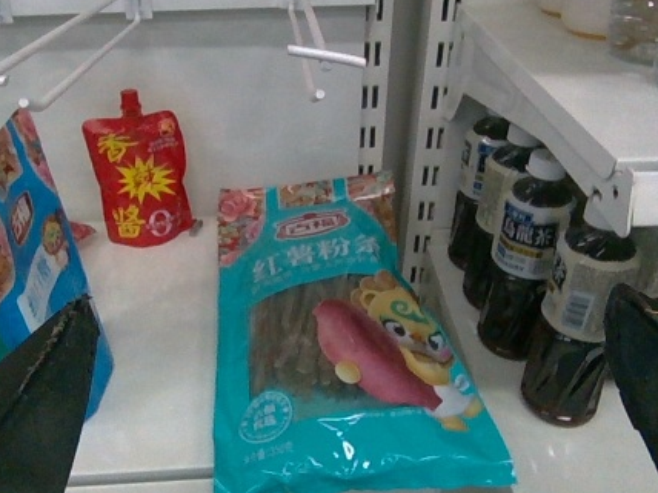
**Question:** Find the distance between the teal snack bag and the camera.
Options: 187 millimeters | 478 millimeters | 299 millimeters
**Answer:** 478 millimeters

**Question:** How far sideways must you move the gripper to be aligned with the teal snack bag?
Options: 37 millimeters to the left | 37 millimeters to the right
**Answer:** 37 millimeters to the right

